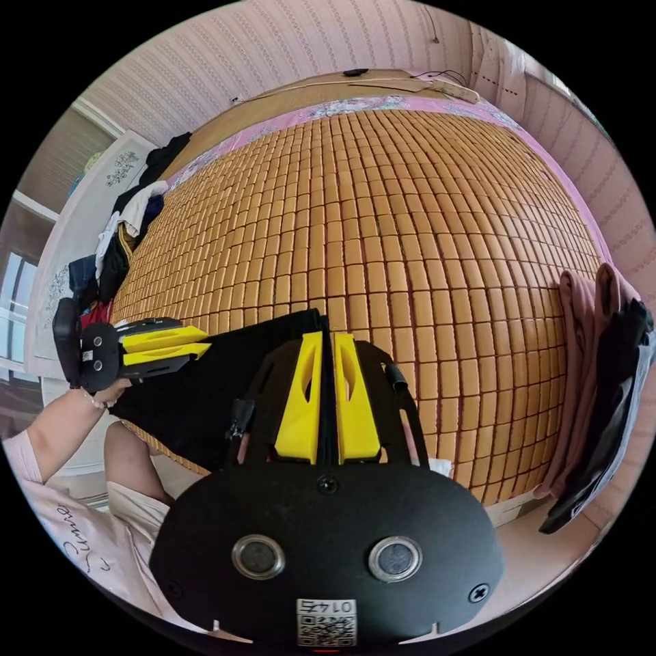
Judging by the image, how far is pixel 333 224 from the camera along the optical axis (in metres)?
0.244

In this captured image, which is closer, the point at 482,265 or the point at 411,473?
the point at 411,473

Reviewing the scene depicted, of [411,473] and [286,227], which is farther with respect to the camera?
[286,227]

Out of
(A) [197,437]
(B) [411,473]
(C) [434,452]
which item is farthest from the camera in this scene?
(A) [197,437]

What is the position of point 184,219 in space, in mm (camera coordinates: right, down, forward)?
(-377, -306, 372)

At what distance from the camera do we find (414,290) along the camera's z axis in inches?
7.93

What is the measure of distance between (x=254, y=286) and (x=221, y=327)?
0.081m

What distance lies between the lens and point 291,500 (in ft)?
0.131

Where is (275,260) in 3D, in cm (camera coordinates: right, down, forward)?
(-7.2, -10.6, 25.8)

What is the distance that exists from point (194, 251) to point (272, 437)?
430mm

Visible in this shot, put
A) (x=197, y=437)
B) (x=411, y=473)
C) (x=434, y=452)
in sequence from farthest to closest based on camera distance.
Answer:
(x=197, y=437)
(x=434, y=452)
(x=411, y=473)

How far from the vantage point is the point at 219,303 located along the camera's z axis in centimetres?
27.2

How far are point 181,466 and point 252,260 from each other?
1.341 ft

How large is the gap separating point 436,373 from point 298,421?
6.86 inches

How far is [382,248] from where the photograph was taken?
0.725 feet

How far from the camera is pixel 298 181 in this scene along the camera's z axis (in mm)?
280

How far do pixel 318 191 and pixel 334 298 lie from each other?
196 mm

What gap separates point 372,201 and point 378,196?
1.4 cm

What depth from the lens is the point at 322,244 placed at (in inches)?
9.52

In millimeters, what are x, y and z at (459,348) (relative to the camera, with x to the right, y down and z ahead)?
(147, 16, 180)

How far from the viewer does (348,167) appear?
25.8 centimetres

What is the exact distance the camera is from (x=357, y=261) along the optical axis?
22.4cm
